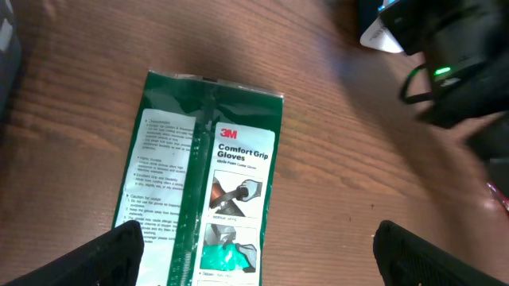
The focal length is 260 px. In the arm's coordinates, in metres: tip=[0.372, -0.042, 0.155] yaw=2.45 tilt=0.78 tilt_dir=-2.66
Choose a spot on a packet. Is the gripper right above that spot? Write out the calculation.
Packet: pixel (195, 195)
Where the gripper would land: (194, 219)
Offset right in the picture ~ -0.002 m
Offset up in the picture ~ 0.021 m
Picture right, in the arm's axes = (cos(yaw), sin(yaw)) = (cos(2.45), sin(2.45)) = (-0.770, 0.638)
Picture up, in the arm's axes = (-sin(yaw), cos(yaw)) = (-0.638, -0.770)
Move = offset right * picture right + offset up * picture up = -0.002 * (-0.770, 0.638) + 0.021 * (-0.638, -0.770) = (-0.012, -0.017) m
New position = tip + move = (0.372, -0.042) + (-0.012, -0.017) = (0.360, -0.059) m
Length of the move = sqrt((-0.012)**2 + (-0.017)**2) = 0.021 m
Lined up (within 0.02 m)? 0.021 >= 0.02, so no
